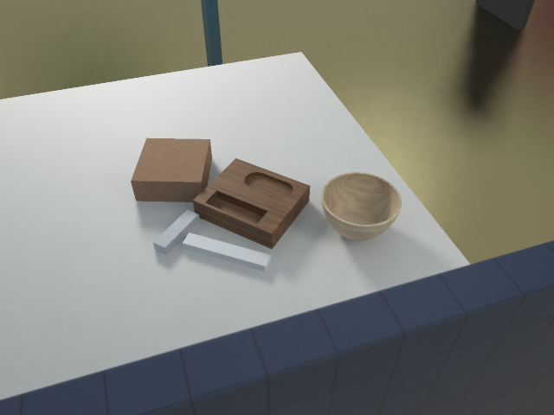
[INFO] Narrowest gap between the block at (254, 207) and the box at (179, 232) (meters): 0.007
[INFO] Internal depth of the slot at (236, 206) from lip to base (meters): 0.016
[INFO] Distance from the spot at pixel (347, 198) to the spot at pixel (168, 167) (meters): 0.319
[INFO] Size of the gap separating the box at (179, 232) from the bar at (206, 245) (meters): 0.010
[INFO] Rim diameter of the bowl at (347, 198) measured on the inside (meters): 0.120
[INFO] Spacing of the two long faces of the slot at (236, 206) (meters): 0.035
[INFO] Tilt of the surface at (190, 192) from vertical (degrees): 0
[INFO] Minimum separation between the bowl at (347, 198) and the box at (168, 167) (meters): 0.208
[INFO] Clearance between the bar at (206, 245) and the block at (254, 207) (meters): 0.023
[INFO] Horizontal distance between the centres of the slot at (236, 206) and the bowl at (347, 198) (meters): 0.202
